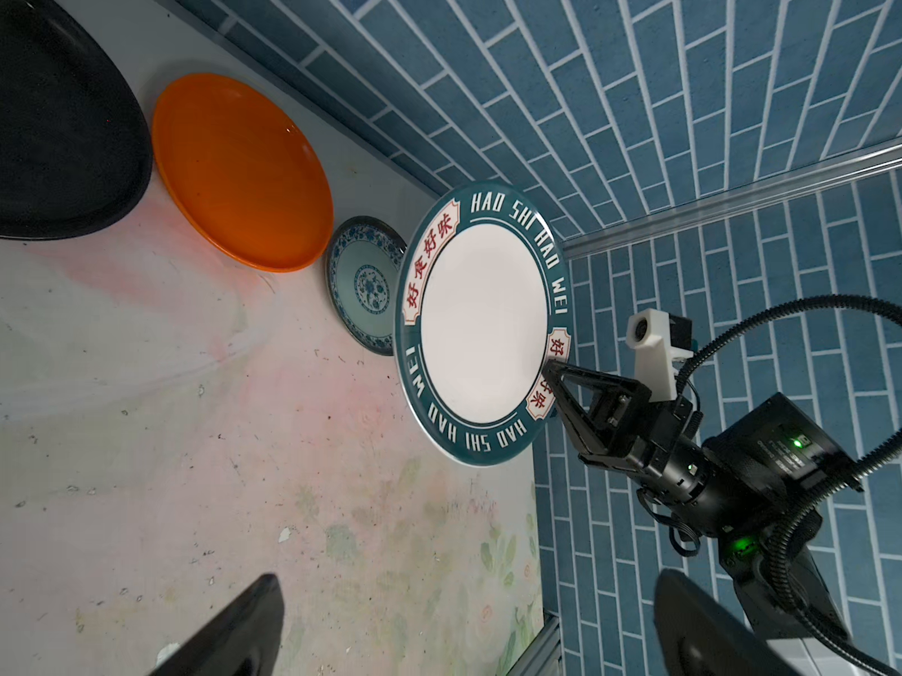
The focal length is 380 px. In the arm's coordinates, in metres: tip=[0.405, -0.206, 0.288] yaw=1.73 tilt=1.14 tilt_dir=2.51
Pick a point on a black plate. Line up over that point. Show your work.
Black plate: pixel (27, 116)
Going straight down, the gripper lands at: (97, 517)
Error right in the image ≈ -0.067 m
Error up in the image ≈ 0.218 m
Image right, in the arm's axes = (cos(yaw), sin(yaw)) = (cos(1.73), sin(1.73)) = (-0.159, 0.987)
Image up, in the arm's axes = (-sin(yaw), cos(yaw)) = (-0.987, -0.159)
Move = error right × image right + error up × image up = -0.067 × (-0.159, 0.987) + 0.218 × (-0.987, -0.159) = (-0.205, -0.101) m
Goal = tip + move = (0.405, -0.206) + (-0.205, -0.101) = (0.200, -0.307) m
Distance to move = √((-0.205)² + (-0.101)²) = 0.229 m
Lined up before moving (within 0.02 m)? 0.229 ≥ 0.02, so no
